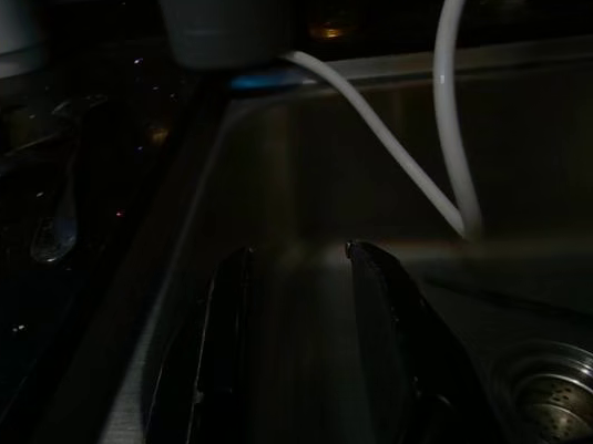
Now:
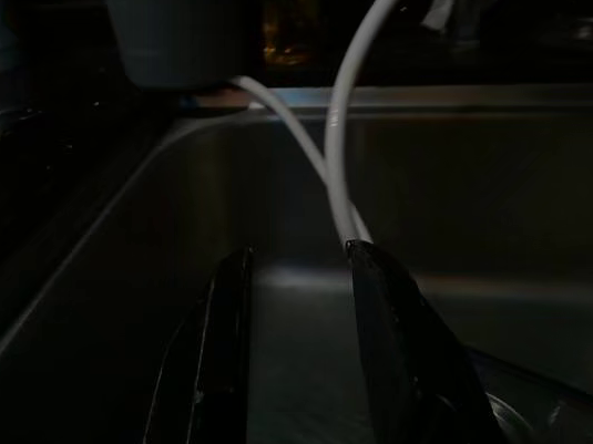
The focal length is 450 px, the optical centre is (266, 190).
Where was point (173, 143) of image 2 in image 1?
[236, 123]
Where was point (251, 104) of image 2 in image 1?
[304, 80]
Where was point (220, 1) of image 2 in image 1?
out of view
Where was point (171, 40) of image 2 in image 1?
[227, 17]
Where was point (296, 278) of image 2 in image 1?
hidden
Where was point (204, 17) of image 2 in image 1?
out of view
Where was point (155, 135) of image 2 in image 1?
[218, 116]
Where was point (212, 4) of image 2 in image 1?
out of view
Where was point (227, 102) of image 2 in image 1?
[280, 79]
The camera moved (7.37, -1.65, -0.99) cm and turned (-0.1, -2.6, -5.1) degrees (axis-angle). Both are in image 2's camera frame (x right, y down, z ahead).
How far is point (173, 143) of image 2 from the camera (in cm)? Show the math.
In image 1: (236, 123)
Lens distortion: small
Without the rotation = (236, 123) rotated by (0.1, 2.6, 5.1) degrees = (263, 121)
Disparity in x = 263 − 173 = 90 px
Pixels from centre = 263 − 266 = -3 px
Depth = (focal length × move right − pixels from centre × move ahead) / disparity = (450 × 7.37 − (-3) × (-0.99)) / 90 = (3316.5 − 2.97) / 90 = 3313.53 / 90 = 36.8 cm
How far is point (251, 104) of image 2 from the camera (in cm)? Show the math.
In image 1: (304, 80)
Lens distortion: small
Without the rotation = (304, 80) rotated by (0.1, 2.6, 5.1) degrees = (334, 83)
Disparity in x = 334 − 251 = 83 px
Pixels from centre = 334 − 266 = 68 px
Depth = (focal length × move right − pixels from centre × move ahead) / disparity = (450 × 7.37 − 68 × (-0.99)) / 83 = (3316.5 − (-67.32)) / 83 = 3383.82 / 83 = 40.8 cm
